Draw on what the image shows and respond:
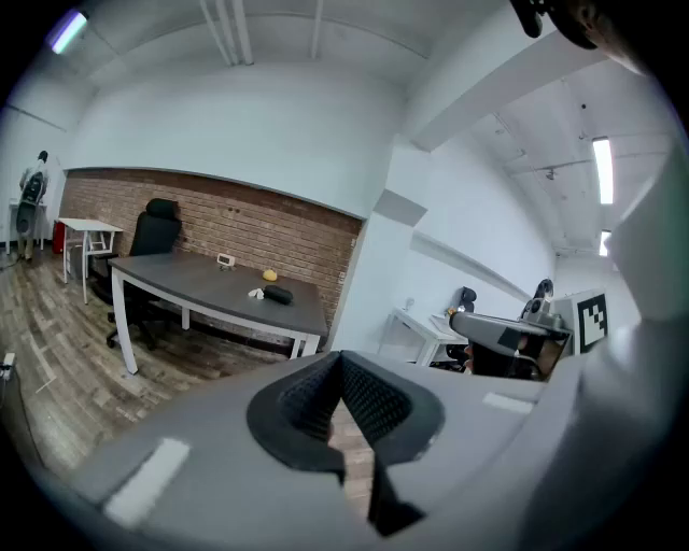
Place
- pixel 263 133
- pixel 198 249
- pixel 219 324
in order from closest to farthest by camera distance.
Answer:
pixel 263 133
pixel 198 249
pixel 219 324

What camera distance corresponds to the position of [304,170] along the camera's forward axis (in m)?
1.14

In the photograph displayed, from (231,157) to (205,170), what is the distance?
9.89 inches

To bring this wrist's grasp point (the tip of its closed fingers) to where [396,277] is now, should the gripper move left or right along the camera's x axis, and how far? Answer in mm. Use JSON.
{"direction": "right", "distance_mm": 470}

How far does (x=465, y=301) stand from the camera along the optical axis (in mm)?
1797

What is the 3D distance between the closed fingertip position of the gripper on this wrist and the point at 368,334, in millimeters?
1384

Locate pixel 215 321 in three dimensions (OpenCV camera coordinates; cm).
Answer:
(-119.2, 46.0, 129.2)

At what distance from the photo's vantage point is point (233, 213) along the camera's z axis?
118.4 centimetres

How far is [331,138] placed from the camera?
113.4 cm

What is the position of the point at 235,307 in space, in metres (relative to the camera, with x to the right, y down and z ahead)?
(-0.417, 0.135, 0.569)

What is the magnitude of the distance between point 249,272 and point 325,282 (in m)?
0.64

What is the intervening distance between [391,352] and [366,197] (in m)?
1.57

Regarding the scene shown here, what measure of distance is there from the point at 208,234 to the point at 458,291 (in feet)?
9.17

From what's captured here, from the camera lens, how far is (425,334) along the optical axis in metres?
1.02

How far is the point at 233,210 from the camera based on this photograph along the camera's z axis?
3.872 ft

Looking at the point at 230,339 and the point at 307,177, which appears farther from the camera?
the point at 230,339

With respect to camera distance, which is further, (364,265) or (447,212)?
(447,212)

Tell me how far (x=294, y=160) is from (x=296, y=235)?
1.990 ft

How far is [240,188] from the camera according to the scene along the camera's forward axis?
3.825ft

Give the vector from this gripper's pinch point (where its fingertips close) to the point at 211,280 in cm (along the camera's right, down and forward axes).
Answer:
(-68.7, -1.5, 61.2)

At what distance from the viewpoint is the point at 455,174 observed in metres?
1.44

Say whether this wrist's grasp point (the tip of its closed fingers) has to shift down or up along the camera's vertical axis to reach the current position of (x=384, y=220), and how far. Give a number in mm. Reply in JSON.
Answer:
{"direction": "up", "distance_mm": 489}

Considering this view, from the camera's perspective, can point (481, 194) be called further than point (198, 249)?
Yes

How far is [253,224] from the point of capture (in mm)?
1237

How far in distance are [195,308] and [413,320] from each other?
1326 mm

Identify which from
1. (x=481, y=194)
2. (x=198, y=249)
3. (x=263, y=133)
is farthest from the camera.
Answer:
(x=481, y=194)

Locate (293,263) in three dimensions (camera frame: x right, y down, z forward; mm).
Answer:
(-407, -86, 1353)
